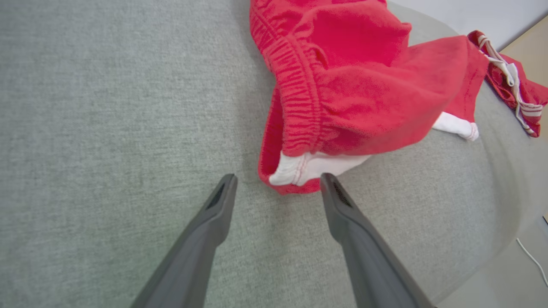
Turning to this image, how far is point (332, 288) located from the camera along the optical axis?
0.375 feet

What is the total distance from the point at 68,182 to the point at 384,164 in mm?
190

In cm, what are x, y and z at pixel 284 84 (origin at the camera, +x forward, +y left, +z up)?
(9.3, -0.5, 2.8)

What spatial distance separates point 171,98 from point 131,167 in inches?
1.75

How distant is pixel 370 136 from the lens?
0.297 feet

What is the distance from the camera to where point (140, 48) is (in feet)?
0.431

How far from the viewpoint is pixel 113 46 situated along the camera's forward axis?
126 millimetres

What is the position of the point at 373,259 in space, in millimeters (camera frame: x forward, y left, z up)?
(60, -29, -33)

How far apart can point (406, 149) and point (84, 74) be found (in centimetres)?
22.9

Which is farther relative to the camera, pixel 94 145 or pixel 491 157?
pixel 491 157

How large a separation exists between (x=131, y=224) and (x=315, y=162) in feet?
0.286

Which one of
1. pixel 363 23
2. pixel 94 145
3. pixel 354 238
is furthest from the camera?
pixel 363 23

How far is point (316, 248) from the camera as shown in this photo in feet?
0.386

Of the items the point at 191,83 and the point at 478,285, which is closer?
the point at 191,83

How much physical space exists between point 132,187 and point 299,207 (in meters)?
0.085

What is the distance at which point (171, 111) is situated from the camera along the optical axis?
0.118 m

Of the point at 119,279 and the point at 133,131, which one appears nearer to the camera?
the point at 119,279

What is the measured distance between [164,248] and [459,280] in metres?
0.210

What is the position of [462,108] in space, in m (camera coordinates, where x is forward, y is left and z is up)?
(0.221, -0.207, 0.043)

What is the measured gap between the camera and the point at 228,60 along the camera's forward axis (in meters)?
0.149

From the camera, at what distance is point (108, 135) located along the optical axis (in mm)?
102

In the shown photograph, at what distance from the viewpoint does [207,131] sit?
0.120 metres

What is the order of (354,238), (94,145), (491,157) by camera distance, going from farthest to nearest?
(491,157), (94,145), (354,238)
